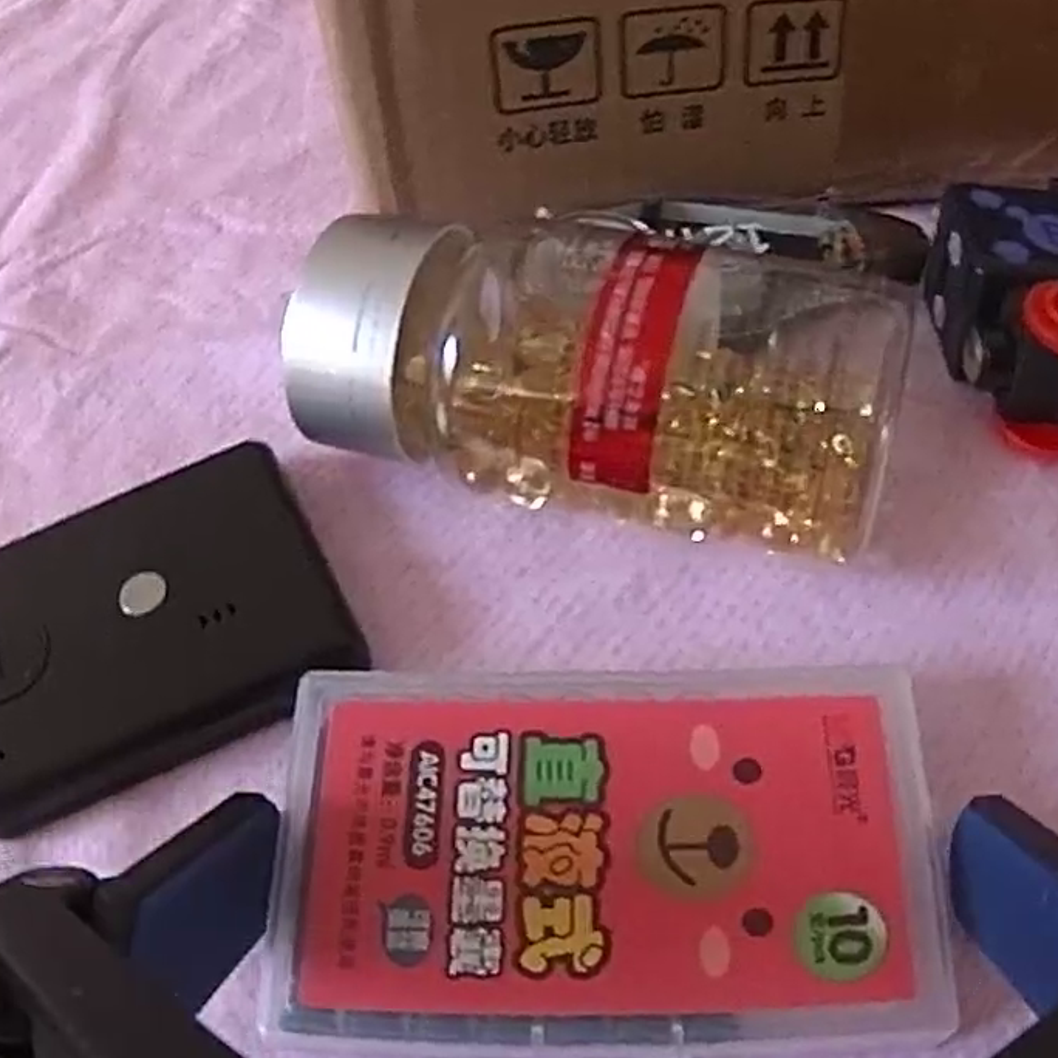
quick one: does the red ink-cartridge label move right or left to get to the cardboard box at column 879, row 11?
right

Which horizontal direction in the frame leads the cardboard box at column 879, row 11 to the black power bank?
left

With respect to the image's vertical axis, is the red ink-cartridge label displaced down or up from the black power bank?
down

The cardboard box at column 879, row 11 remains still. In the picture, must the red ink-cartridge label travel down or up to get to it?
up

